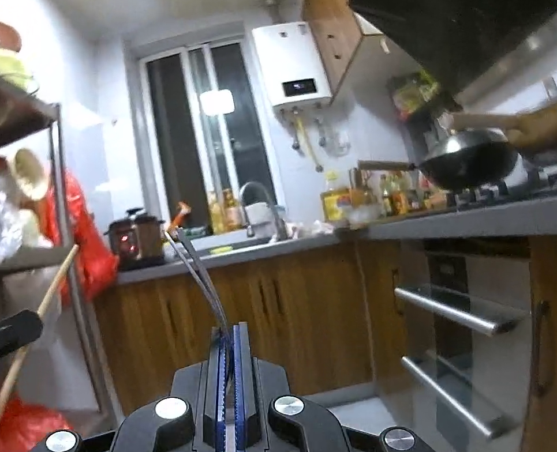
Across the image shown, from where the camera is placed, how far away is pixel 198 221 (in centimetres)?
216.5

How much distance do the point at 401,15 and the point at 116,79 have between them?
1.697 metres

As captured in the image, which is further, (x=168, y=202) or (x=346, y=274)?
(x=168, y=202)

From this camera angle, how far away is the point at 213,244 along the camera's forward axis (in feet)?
6.616

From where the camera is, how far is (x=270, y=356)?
146.4 centimetres

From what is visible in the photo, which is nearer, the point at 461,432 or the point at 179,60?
the point at 461,432

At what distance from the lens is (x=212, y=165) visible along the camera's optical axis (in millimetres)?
2206

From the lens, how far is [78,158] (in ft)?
5.227

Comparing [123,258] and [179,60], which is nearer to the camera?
[123,258]

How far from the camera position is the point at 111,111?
1923 mm

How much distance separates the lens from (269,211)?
202.9 cm

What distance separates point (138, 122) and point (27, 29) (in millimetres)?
971

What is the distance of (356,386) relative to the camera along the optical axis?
4.841 feet

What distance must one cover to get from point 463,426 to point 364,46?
1.416 meters

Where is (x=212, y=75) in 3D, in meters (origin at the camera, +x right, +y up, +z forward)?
(-0.420, 1.033, 2.240)

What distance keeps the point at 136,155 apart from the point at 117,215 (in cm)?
36.9

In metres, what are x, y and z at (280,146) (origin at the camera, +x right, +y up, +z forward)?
(0.016, 0.474, 2.095)
